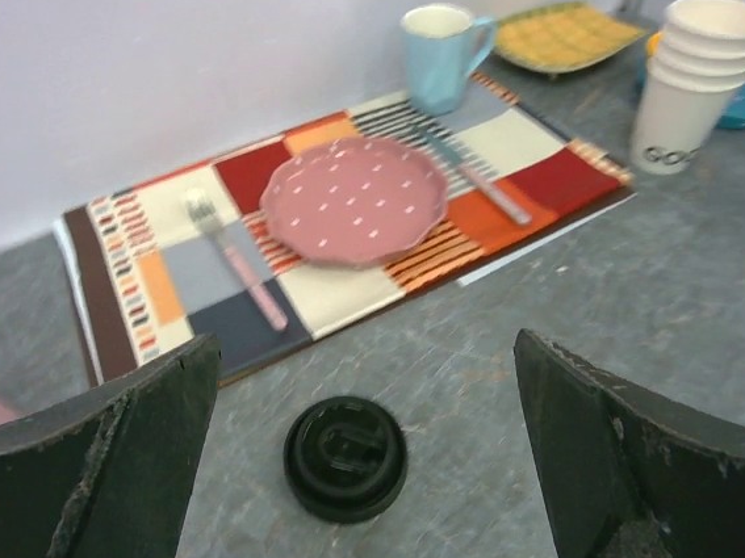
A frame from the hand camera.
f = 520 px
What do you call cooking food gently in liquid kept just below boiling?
Simmering
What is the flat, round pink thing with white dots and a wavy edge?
A plate
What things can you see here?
There is a patchwork placemat with a plate, fork, knife and mug on it, plus a yellow dish, a stack of paper cups and a round black object on a grey surface.
Ignore everything else; how wide is the object at column 344, row 457? Use metres. Leave out the unit.
0.088
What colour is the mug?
The mug is light blue.
